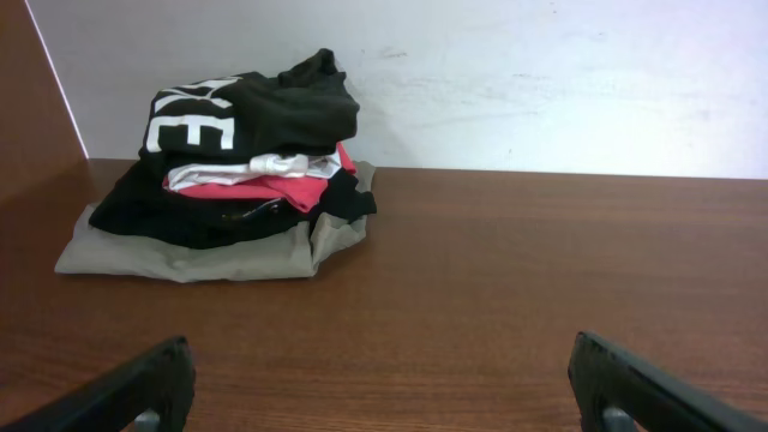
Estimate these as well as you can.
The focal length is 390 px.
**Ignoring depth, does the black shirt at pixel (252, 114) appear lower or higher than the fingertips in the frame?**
Higher.

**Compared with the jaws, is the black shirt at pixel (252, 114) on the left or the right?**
Left.

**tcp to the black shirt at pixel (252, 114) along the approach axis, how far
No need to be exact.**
Approximately 0.33 meters.

